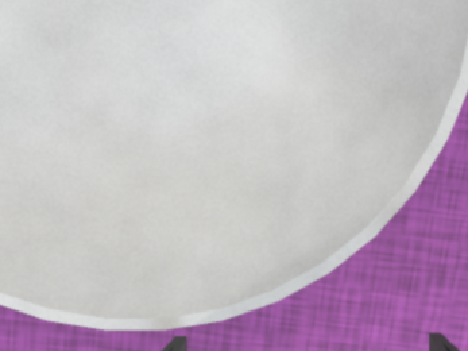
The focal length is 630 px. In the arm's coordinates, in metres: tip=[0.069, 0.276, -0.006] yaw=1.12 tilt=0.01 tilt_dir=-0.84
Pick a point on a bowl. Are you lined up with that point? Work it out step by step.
Bowl: at (192, 45)
Where the gripper would land: (308, 293)
Gap right in the picture ≈ -0.033 m
Gap up in the picture ≈ 0.074 m
Picture right, in the arm's axes = (cos(yaw), sin(yaw)) = (cos(1.12), sin(1.12)) = (0.436, 0.900)
Picture up, in the arm's axes = (-sin(yaw), cos(yaw)) = (-0.900, 0.436)
Move = gap right * picture right + gap up * picture up = -0.033 * (0.436, 0.900) + 0.074 * (-0.900, 0.436) = (-0.081, 0.003) m
New position = tip + move = (0.069, 0.276) + (-0.081, 0.003) = (-0.012, 0.279) m
Length of the move = sqrt((-0.081)^2 + 0.003^2) = 0.081 m
Lined up (within 0.02 m)? 0.081 >= 0.02, so no
